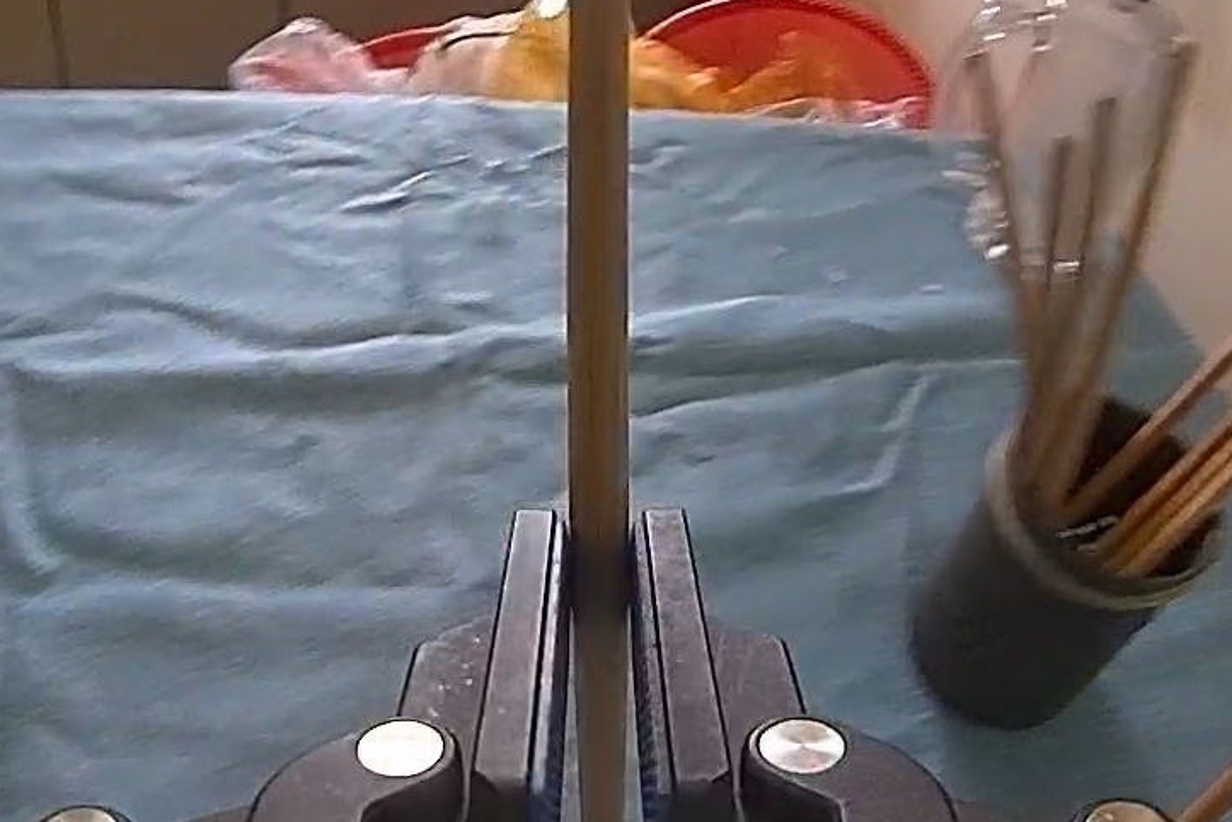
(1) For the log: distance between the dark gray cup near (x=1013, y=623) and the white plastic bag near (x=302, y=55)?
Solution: approximately 31.2 inches
